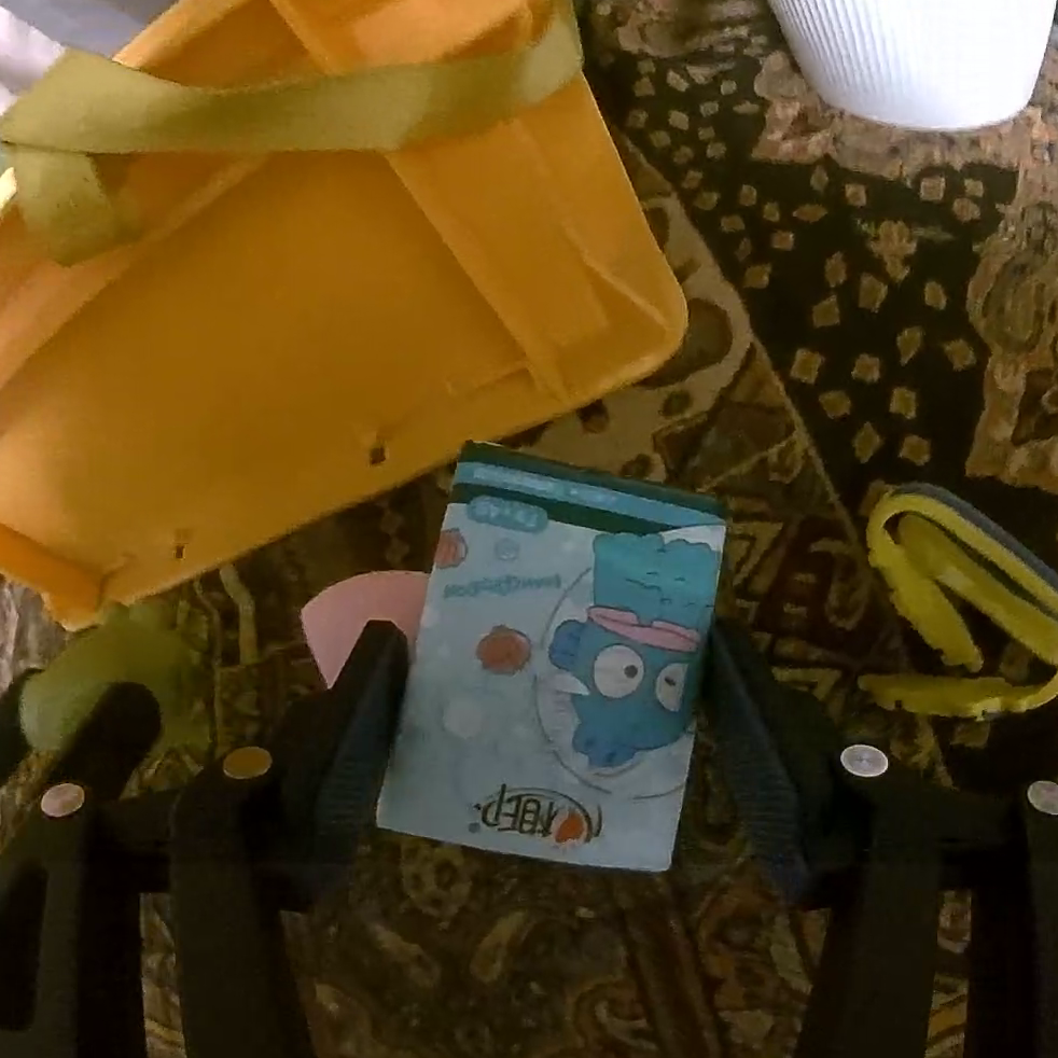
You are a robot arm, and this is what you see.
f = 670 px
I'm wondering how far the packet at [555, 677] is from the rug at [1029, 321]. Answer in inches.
It comes to 6.2 in.
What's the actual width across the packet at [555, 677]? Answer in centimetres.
My estimate is 5.0 cm.
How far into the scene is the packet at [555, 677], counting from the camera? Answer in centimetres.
Its depth is about 10.5 cm.
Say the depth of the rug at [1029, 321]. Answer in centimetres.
Maybe 14.8 cm.
